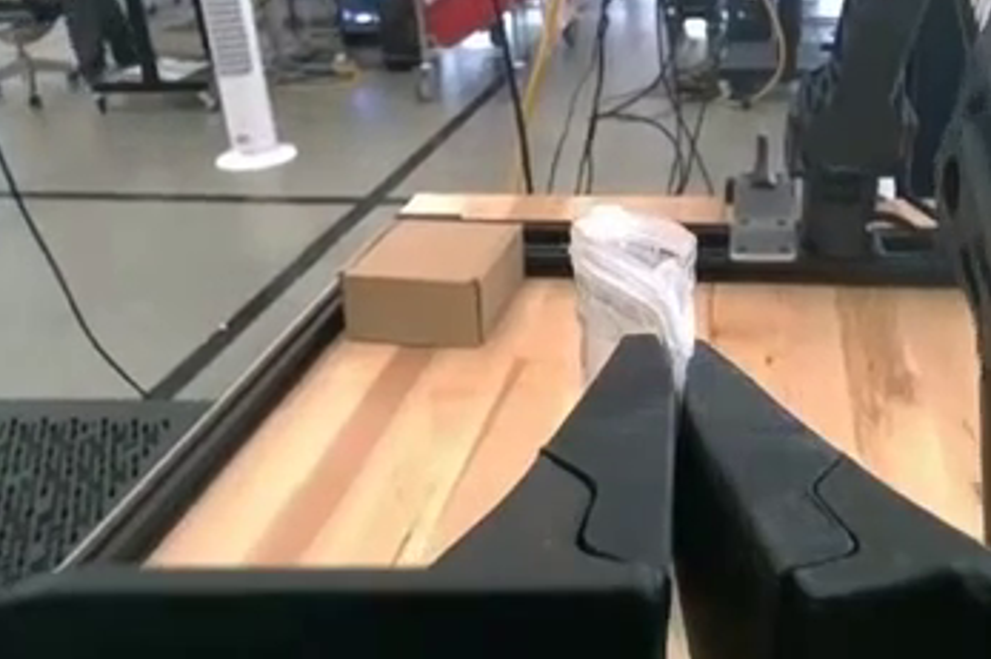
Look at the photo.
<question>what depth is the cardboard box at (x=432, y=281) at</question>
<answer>It's roughly 64.2 cm from the lens.</answer>
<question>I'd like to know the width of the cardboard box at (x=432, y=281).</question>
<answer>12.7 cm</answer>
